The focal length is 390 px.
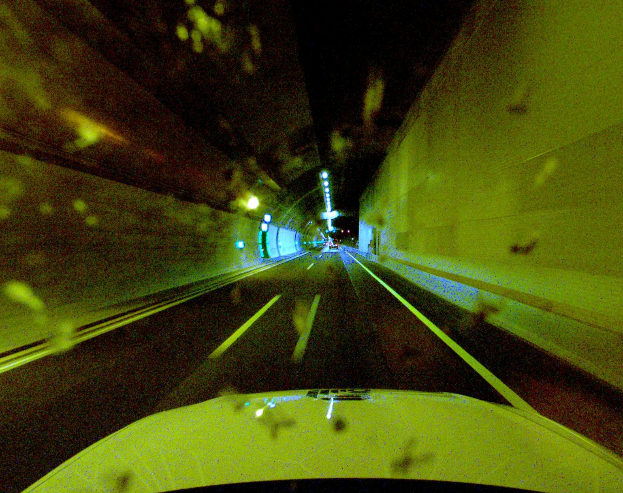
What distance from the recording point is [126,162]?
10195mm

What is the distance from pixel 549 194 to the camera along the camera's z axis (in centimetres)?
660

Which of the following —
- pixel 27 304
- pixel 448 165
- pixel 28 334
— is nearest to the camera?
pixel 28 334

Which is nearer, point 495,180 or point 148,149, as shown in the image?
point 495,180

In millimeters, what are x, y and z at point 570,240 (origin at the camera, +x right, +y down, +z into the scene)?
(4107, -87, 5962)

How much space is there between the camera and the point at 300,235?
2740 inches

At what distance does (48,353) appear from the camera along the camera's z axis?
5.84m

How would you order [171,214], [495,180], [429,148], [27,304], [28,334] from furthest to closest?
[429,148] → [171,214] → [495,180] → [27,304] → [28,334]

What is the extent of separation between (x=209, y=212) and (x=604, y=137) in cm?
1489

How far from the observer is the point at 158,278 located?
12.5 metres

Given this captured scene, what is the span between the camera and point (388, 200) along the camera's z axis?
27657mm

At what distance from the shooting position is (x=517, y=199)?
309 inches

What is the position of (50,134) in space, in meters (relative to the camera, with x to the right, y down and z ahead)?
(-4.81, -2.05, 7.55)

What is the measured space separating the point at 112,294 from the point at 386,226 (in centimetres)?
2161

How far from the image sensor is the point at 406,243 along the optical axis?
20.8m

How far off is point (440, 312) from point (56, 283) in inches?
309

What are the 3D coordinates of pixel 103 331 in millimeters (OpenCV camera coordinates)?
(-3631, 1471, 7183)

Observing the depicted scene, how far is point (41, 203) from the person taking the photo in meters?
7.85

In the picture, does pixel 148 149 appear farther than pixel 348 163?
No

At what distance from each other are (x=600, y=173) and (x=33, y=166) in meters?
9.39

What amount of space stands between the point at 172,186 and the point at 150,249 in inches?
85.2

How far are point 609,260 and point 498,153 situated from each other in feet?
14.2
